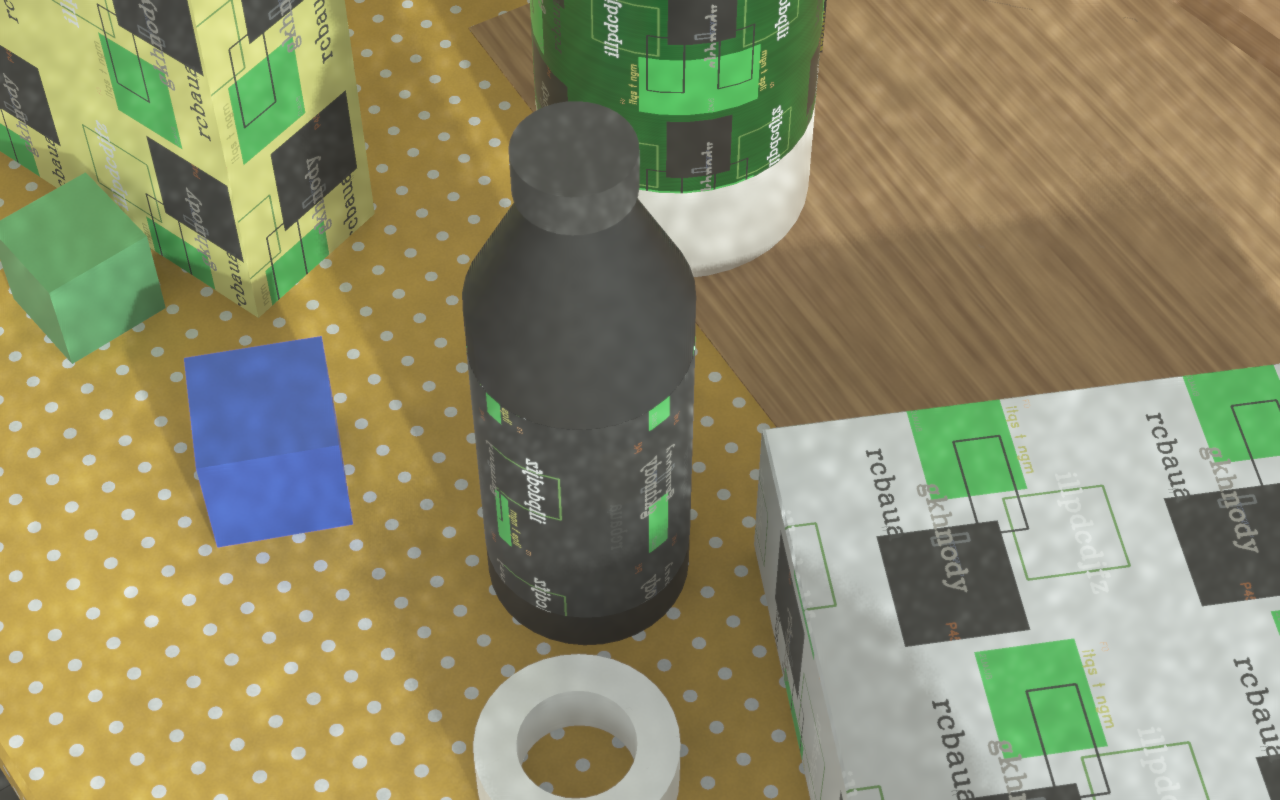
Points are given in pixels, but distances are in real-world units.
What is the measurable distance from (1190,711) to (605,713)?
15.6 cm

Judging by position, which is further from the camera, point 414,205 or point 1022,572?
point 414,205

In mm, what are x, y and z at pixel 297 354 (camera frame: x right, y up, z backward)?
(-98, 13, -659)

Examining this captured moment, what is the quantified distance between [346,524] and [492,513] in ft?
0.229

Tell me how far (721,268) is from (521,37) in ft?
0.410

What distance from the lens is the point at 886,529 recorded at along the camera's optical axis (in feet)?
1.967

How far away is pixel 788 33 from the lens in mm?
660

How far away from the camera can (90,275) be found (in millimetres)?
687

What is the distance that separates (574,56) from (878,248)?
0.128 meters

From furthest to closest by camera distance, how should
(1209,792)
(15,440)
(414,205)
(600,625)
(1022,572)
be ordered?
(414,205) > (15,440) > (600,625) > (1022,572) > (1209,792)

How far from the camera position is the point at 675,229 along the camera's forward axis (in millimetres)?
708

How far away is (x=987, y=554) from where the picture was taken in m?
0.595

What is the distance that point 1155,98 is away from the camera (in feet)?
2.537

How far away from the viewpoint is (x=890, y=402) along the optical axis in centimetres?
69.7

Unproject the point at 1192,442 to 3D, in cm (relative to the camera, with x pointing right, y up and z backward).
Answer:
(14.8, -1.1, -61.6)

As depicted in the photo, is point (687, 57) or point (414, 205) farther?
point (414, 205)

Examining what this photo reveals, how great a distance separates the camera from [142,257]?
0.698 metres
